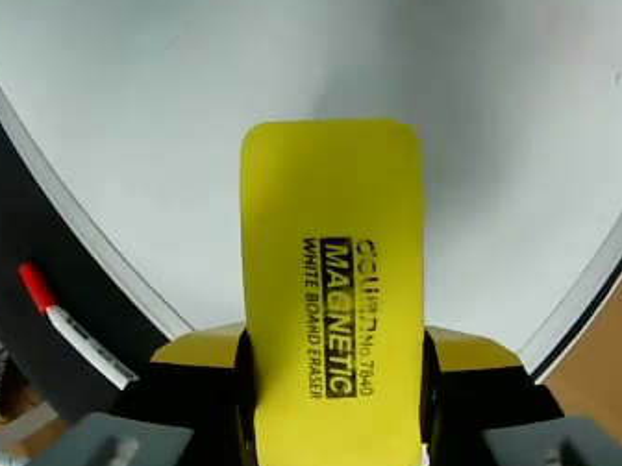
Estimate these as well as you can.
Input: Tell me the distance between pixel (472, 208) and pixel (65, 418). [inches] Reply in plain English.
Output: Going straight from pixel (472, 208) to pixel (65, 418) covers 13.7 in.
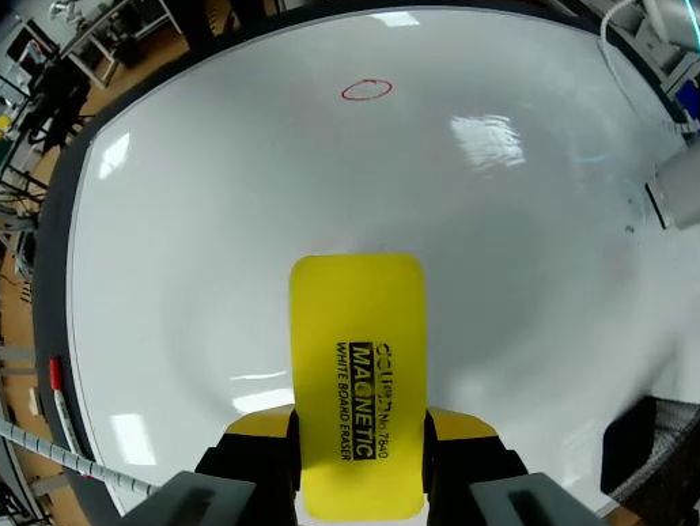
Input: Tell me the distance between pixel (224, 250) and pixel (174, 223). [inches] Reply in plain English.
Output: Going straight from pixel (224, 250) to pixel (174, 223) covers 2.4 in.
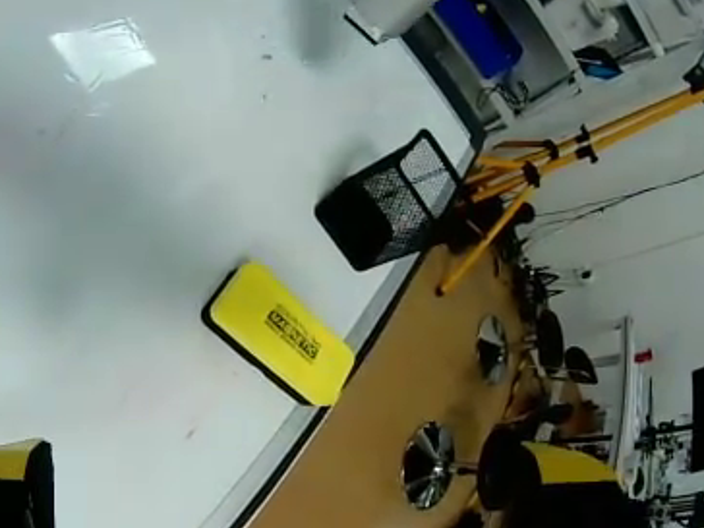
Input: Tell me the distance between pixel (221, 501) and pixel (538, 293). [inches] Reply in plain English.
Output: Going straight from pixel (221, 501) to pixel (538, 293) covers 113.2 in.
